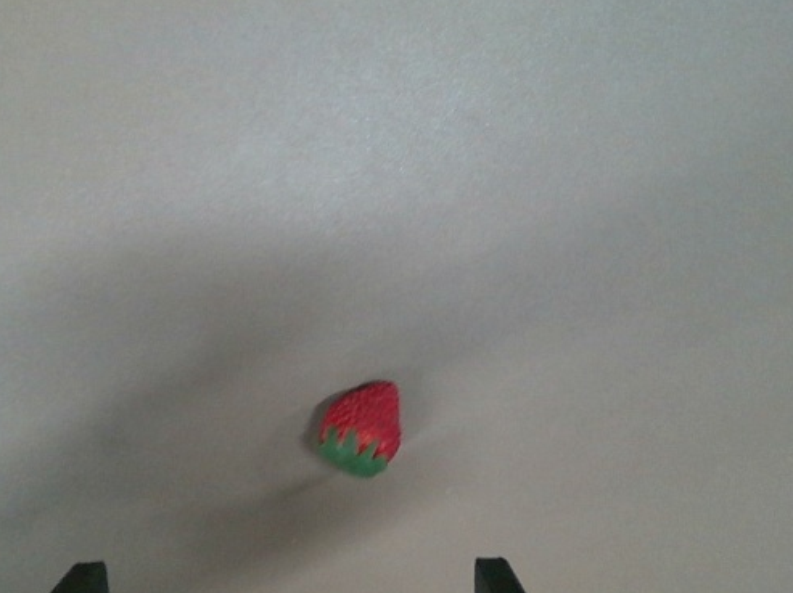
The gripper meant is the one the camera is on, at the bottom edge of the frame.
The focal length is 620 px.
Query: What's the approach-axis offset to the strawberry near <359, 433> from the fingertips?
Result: Approximately 74 mm.
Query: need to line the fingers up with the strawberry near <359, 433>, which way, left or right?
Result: Right.
